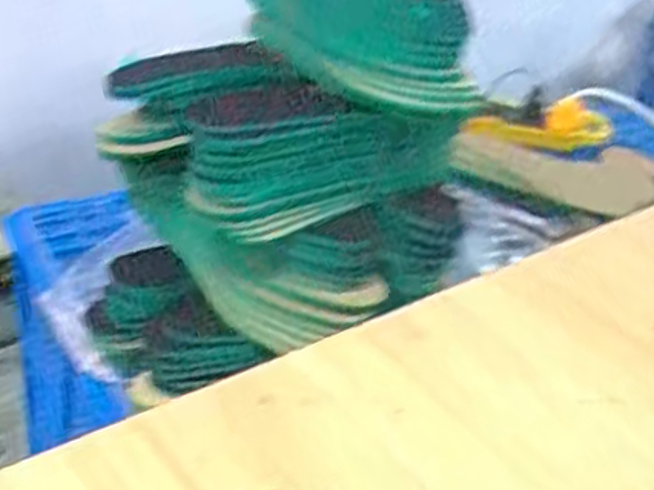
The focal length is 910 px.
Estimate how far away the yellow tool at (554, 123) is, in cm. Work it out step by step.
Edges: (462, 127), (612, 134)
Actual size across the line of sight ≈ 22.1 cm
Size in the image = √((612 - 462)² + (134 - 127)²) = 150 px
Distance from the camera = focal length × actual size / size in the image = 910 × 22.1 / 150 = 134.1 cm
